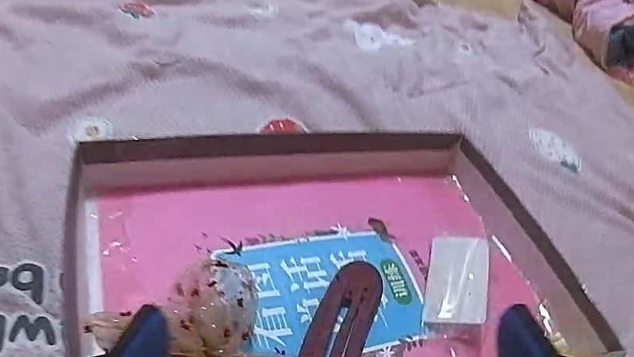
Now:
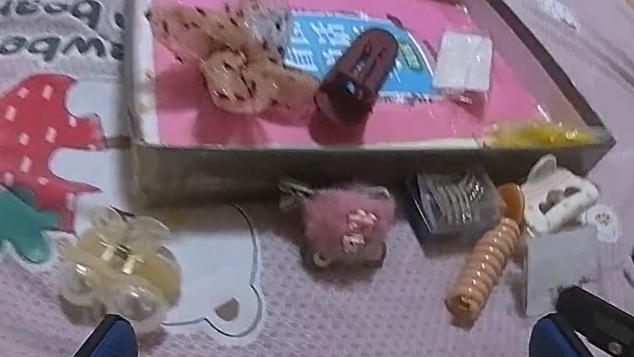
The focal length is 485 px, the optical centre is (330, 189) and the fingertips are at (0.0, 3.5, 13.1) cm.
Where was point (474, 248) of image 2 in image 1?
out of view
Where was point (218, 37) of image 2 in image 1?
[173, 351]
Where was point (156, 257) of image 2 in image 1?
out of view
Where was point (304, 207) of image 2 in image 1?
out of view
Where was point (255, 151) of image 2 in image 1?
out of view
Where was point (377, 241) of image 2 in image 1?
out of view
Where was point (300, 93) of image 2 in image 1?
out of view
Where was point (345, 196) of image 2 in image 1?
out of view
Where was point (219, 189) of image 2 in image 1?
out of view
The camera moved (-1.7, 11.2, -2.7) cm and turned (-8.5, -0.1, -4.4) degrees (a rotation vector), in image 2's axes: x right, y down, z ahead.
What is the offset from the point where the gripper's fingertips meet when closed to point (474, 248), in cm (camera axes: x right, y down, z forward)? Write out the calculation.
Same point in image 1: out of view, so can't triangulate
Estimated depth ≈ 23.2 cm
Right of the camera ≈ 7.2 cm
Down from the camera ≈ 2.9 cm
From the fingertips = (right, down, depth) − fingertips = (7.2, 2.9, 23.2) − (0.0, 3.5, 13.1) = (7.2, -0.6, 10.1) cm
Between the fingers? no
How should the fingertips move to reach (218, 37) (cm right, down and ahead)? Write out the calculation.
Same point in image 1: (173, 351)
Lens distortion: too large to triangulate
Estimated depth ≈ 23.4 cm
Right of the camera ≈ -5.7 cm
Down from the camera ≈ -7.7 cm
From the fingertips = (right, down, depth) − fingertips = (-5.7, -7.7, 23.4) − (0.0, 3.5, 13.1) = (-5.7, -11.2, 10.3) cm
Between the fingers? no
